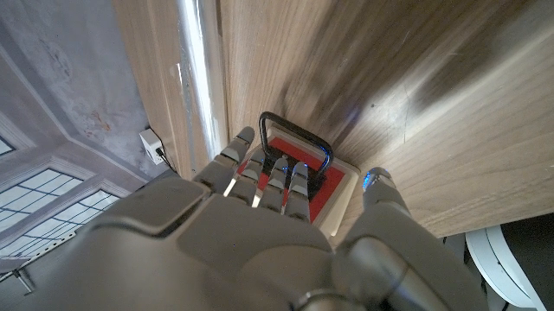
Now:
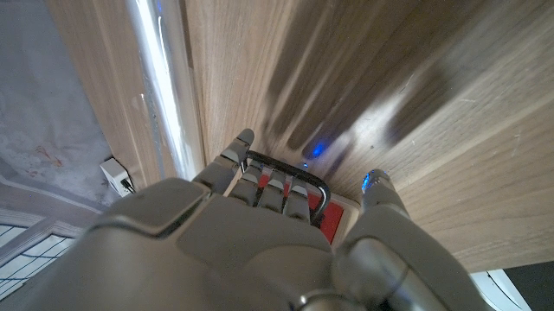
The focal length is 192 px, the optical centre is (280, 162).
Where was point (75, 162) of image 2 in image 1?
[120, 129]
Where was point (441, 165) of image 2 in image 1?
[434, 120]
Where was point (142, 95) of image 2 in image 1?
[178, 65]
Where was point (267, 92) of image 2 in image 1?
[283, 56]
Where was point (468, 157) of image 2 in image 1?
[457, 111]
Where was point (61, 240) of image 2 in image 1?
[107, 196]
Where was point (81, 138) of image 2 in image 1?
[126, 107]
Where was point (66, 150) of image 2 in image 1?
[114, 117]
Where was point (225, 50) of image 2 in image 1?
[250, 18]
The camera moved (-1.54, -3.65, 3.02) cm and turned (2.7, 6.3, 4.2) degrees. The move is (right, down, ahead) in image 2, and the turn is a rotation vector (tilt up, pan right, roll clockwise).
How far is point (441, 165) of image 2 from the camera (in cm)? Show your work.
In image 1: (434, 120)
Lens distortion: small
Without the rotation = (434, 120) rotated by (-2.7, -6.3, -4.2) degrees = (398, 123)
Disparity in x = 398 - 441 = -43 px
Pixels from centre = 398 - 280 = 118 px
Depth = (focal length * move right - pixels from centre * move ahead) / disparity = (192 * (-1.54) - 118 * 3.02) / (-43) = (-295.68 - 356.36) / (-43) = -652.04 / (-43) = 15.2 cm
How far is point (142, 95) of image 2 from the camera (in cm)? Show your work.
In image 1: (178, 65)
Lens distortion: small, but non-square pixels can throw off triangulation
Estimated depth: about 34.6 cm
